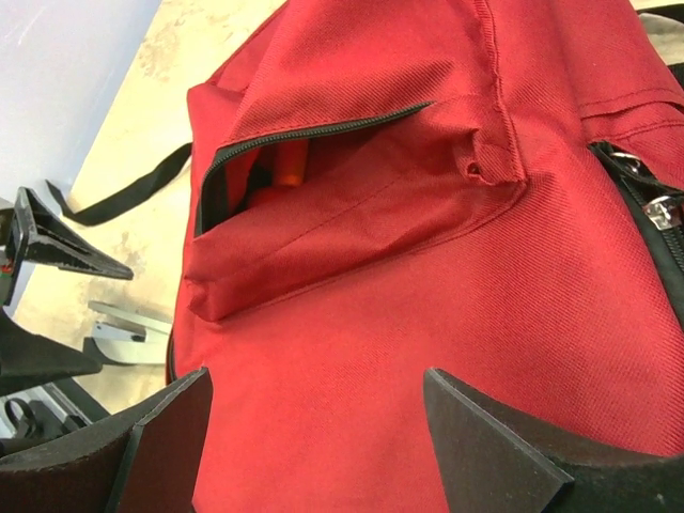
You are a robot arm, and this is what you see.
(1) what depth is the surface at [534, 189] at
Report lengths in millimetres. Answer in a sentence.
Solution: The surface at [534, 189] sits 201 mm from the camera.
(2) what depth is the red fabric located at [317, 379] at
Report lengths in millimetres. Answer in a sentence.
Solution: The red fabric located at [317, 379] sits 257 mm from the camera.
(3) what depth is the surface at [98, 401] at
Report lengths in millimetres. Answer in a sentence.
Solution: The surface at [98, 401] sits 461 mm from the camera.
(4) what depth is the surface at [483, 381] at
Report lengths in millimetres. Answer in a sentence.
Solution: The surface at [483, 381] sits 195 mm from the camera.
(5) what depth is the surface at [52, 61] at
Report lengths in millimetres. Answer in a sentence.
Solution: The surface at [52, 61] sits 607 mm from the camera.
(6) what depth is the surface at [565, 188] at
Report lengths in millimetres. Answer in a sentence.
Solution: The surface at [565, 188] sits 191 mm from the camera.
